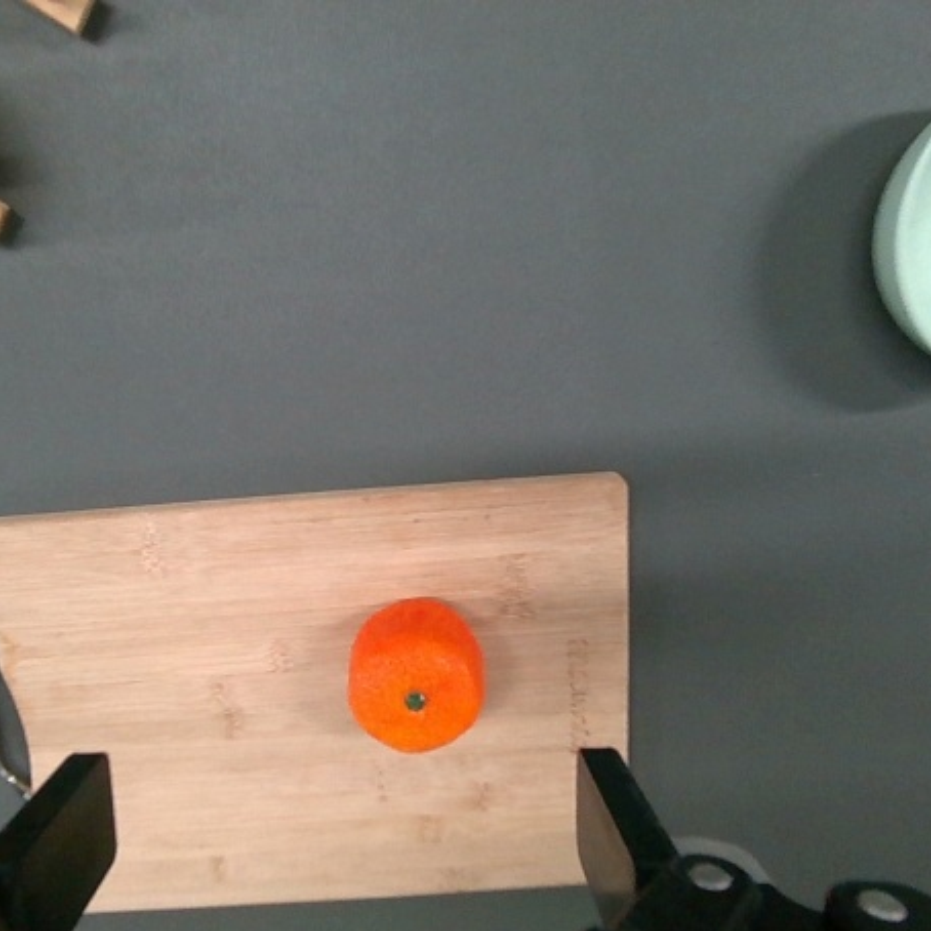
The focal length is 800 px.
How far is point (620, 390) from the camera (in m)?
0.392
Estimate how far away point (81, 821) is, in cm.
13.6
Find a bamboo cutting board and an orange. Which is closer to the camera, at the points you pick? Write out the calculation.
Bamboo cutting board: at (175, 636), depth ≈ 41.4 cm
Orange: at (417, 655), depth ≈ 35.8 cm
Comparison: 35.8 < 41.4
Closer to the camera: orange
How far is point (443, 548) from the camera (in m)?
0.398
